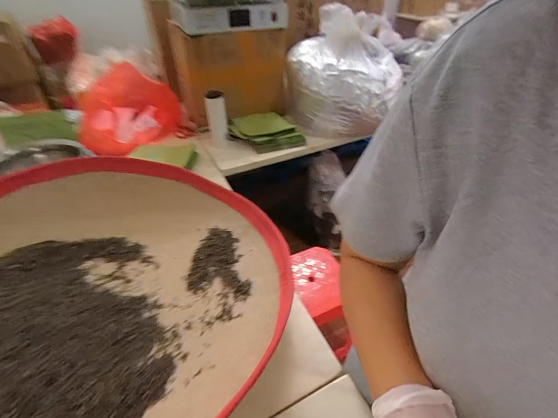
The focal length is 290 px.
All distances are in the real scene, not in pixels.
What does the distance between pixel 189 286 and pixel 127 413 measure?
0.269 metres

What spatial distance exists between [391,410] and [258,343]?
0.377 m

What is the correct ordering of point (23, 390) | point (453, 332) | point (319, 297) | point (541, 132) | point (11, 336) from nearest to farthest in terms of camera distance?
1. point (541, 132)
2. point (453, 332)
3. point (23, 390)
4. point (11, 336)
5. point (319, 297)

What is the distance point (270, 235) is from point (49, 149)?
78.4 cm

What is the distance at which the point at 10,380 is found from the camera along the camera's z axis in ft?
1.525

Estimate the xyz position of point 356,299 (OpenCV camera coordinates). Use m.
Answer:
(0.090, 0.105, 0.334)

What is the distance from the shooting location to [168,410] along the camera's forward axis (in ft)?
1.618

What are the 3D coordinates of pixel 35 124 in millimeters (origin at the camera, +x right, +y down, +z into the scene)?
(-789, -274, 934)

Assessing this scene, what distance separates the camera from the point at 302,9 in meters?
1.636

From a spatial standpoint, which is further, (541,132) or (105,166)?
(105,166)

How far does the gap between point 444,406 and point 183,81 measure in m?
1.294

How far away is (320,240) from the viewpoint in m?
1.603

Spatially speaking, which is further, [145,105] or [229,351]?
[145,105]

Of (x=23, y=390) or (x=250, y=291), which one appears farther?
(x=250, y=291)

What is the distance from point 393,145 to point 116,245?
0.797 m

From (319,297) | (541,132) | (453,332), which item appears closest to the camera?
(541,132)

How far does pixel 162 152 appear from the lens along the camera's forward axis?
1076mm

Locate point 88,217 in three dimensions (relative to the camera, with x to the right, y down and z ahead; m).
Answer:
(-0.533, 0.025, 0.807)

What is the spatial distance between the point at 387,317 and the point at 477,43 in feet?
0.866

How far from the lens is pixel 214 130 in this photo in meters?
1.187

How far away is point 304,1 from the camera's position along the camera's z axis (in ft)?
5.383

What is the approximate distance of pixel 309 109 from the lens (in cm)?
122.7

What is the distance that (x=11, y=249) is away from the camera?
71.6 cm
